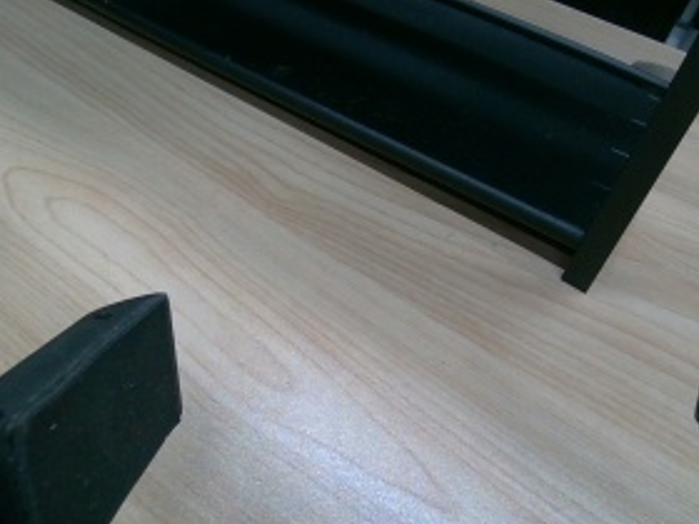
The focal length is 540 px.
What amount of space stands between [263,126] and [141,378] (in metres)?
0.237

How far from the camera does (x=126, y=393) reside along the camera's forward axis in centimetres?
8.0

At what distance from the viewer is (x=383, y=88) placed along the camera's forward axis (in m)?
0.318

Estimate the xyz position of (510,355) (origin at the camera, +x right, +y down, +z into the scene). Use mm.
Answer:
(64, 37, 210)

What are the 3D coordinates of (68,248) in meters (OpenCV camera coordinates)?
(-0.113, -0.005, 0.227)

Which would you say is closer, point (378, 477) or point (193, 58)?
point (378, 477)

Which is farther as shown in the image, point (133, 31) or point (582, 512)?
point (133, 31)

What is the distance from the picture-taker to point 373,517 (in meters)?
0.163

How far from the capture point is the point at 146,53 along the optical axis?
342 mm

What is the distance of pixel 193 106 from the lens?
1.008ft

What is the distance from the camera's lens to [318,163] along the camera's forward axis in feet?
0.934

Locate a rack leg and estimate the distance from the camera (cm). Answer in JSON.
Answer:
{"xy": [660, 135], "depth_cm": 19.7}

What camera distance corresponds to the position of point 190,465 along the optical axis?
0.558 feet

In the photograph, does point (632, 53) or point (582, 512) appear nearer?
point (582, 512)

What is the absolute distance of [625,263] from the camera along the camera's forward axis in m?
0.255

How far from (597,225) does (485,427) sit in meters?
0.100

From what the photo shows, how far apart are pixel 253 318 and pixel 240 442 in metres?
0.051

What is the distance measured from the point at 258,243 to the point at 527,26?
0.948ft
